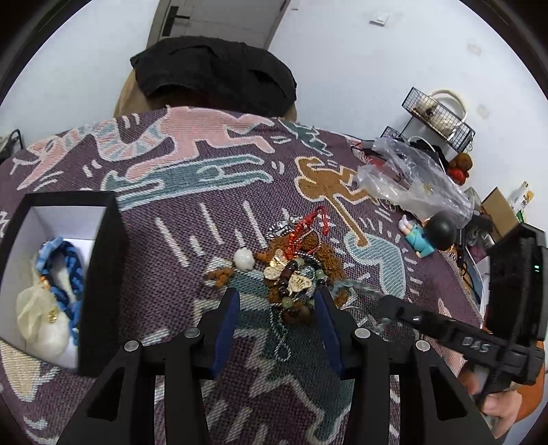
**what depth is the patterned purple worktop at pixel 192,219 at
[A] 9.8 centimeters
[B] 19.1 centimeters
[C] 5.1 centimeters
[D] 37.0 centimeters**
[B]

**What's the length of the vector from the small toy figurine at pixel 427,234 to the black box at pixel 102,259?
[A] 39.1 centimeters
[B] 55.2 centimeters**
[A]

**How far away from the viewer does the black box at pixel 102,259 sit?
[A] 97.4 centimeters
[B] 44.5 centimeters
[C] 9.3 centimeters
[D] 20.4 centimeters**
[C]

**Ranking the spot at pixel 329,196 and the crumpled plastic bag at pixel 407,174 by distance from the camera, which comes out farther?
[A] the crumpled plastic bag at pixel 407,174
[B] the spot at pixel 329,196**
[A]

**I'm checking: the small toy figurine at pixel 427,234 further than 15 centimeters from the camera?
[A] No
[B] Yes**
[B]

